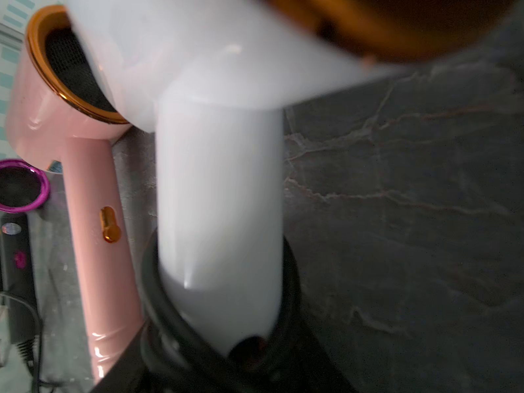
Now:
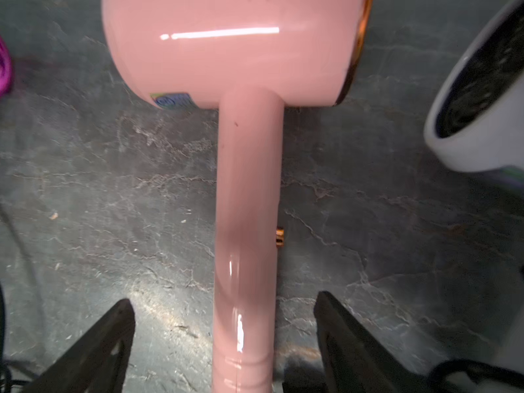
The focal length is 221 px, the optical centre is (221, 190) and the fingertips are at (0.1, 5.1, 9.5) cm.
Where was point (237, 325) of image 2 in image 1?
[86, 307]
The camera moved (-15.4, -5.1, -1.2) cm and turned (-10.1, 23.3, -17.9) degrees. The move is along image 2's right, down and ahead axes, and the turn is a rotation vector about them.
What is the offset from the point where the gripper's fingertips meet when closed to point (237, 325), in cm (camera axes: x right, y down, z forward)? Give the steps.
Same point in image 1: (86, 307)
Lens distortion: small
With the camera's turn undone = (86, 307) rotated by (10.1, -23.3, 17.9) degrees = (-113, 223)
Shift in x = -113 - 237 = -350 px
Pixels from centre = -113 - 221 = -334 px
Depth = (focal length * move right - pixels from centre * move ahead) / shift = (221 * (-15.4) - (-334) * (-1.2)) / (-350) = (-3403.4 - 400.8) / (-350) = -3804.2 / (-350) = 10.9 cm
Right of the camera ≈ 0.8 cm
Down from the camera ≈ 6.2 cm
Offset = (right, down, depth) - fingertips = (0.8, 6.2, 10.9) - (0.1, 5.1, 9.5) = (0.7, 1.1, 1.4) cm
Would the fingertips close on that exact spot? maybe
